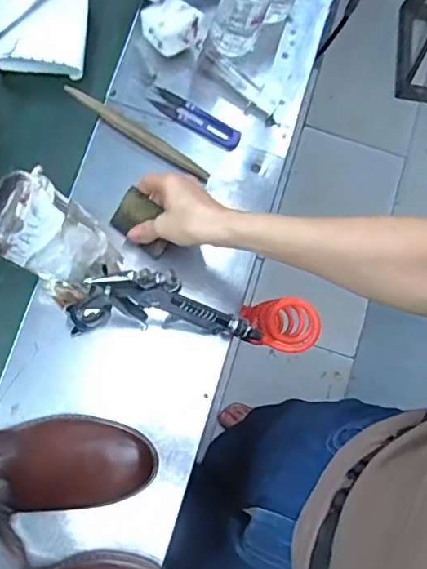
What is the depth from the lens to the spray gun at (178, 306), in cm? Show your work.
Edges: (68, 317), (253, 327)
Real size parallel to the image plane ≈ 19.3 cm
Apparent size = √((253 - 68)² + (327 - 317)²) = 185 px
Focal length ≈ 530 px
Depth = focal length × real size / apparent size = 530 × 19.3 / 185 = 55.3 cm
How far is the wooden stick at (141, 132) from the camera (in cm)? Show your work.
Edges: (64, 86), (208, 180)
Real size parallel to the image plane ≈ 20.1 cm
Apparent size = √((208 - 64)² + (180 - 86)²) = 172 px
Depth = focal length × real size / apparent size = 530 × 20.1 / 172 = 61.9 cm
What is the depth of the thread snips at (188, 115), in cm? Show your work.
Edges: (149, 94), (239, 143)
Real size parallel to the image plane ≈ 12.4 cm
Apparent size = √((239 - 149)² + (143 - 94)²) = 102 px
Depth = focal length × real size / apparent size = 530 × 12.4 / 102 = 64.4 cm
